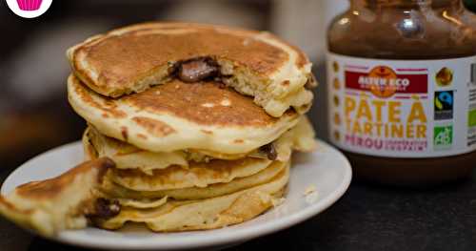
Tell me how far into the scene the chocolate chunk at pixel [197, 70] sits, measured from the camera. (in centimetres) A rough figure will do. Approx. 41cm
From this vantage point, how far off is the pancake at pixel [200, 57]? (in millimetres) Approx. 416mm
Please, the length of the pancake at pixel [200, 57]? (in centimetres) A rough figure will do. Approx. 11cm
